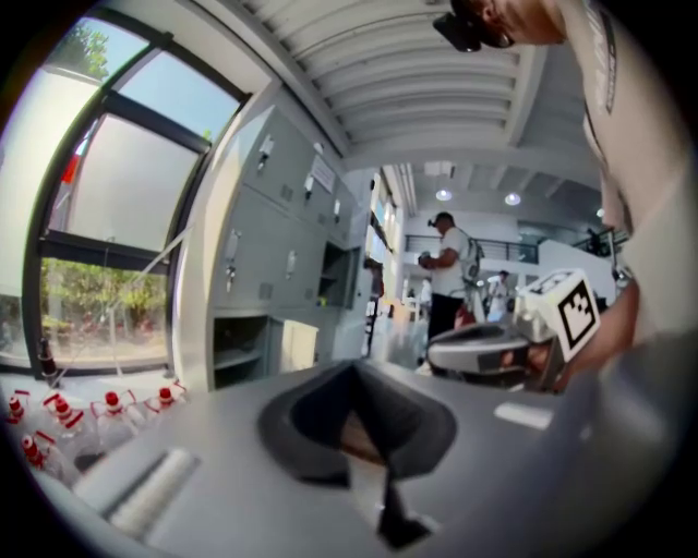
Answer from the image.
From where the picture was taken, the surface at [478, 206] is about 487.5 cm away.
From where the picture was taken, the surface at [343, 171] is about 188.2 cm away.
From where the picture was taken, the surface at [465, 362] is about 12.6 cm away.
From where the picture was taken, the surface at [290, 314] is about 78.3 cm away.
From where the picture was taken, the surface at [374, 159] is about 169.8 cm away.
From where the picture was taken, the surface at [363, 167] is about 184.5 cm away.
